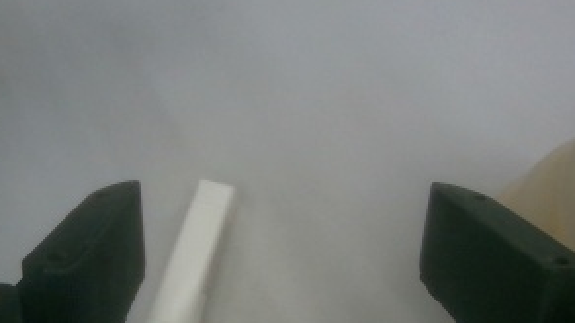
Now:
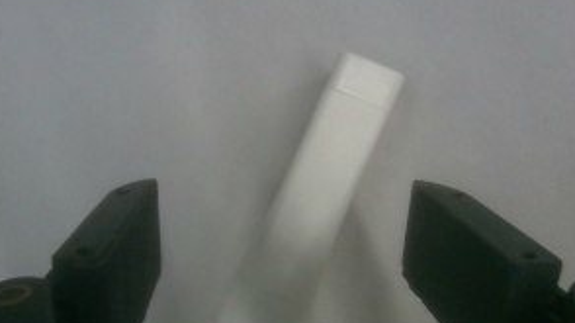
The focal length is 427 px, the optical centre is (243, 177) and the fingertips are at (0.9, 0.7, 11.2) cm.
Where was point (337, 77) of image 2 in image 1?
[196, 194]
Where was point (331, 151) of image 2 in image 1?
[196, 236]
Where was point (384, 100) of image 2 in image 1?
[225, 202]
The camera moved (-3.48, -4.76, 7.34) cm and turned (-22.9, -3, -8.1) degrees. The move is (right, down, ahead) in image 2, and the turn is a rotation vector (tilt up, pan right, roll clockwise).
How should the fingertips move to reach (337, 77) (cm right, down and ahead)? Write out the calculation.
Same point in image 1: (196, 194)
Lens distortion: small
With the camera's turn undone = (196, 194) rotated by (22.9, 3, 8.1) degrees = (227, 11)
Disparity in x = 227 − 337 = -110 px
Pixels from centre = 227 − 243 = -16 px
Depth = (focal length × move right − pixels from centre × move ahead) / disparity = (427 × (-3.48) − (-16) × 7.34) / (-110) = (-1485.96 − (-117.44)) / (-110) = -1368.52 / (-110) = 12.4 cm
Right of the camera = (x − centre x) × depth / focal length = (337 − 243) × 12.4 / 427 = 2.7 cm
Down from the camera = (y − centre y) × depth / focal length = (77 − 177) × 12.4 / 427 = -2.9 cm
Offset = (right, down, depth) − fingertips = (2.7, -2.9, 12.4) − (0.9, 0.7, 11.2) = (1.8, -3.6, 1.2) cm
If I closed now, would that point be between the fingertips? no
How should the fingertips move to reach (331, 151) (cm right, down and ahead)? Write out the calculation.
Same point in image 1: (196, 236)
Lens distortion: small
With the camera's turn undone = (196, 236) rotated by (22.9, 3, 8.1) degrees = (222, 57)
Disparity in x = 222 − 331 = -109 px
Pixels from centre = 222 − 243 = -21 px
Depth = (focal length × move right − pixels from centre × move ahead) / disparity = (427 × (-3.48) − (-21) × 7.34) / (-109) = (-1485.96 − (-154.14)) / (-109) = -1331.82 / (-109) = 12.2 cm
Right of the camera = (x − centre x) × depth / focal length = (331 − 243) × 12.2 / 427 = 2.5 cm
Down from the camera = (y − centre y) × depth / focal length = (151 − 177) × 12.2 / 427 = -0.7 cm
Offset = (right, down, depth) − fingertips = (2.5, -0.7, 12.2) − (0.9, 0.7, 11.2) = (1.6, -1.4, 1.0) cm
If I closed now, would that point be between the fingertips? maybe
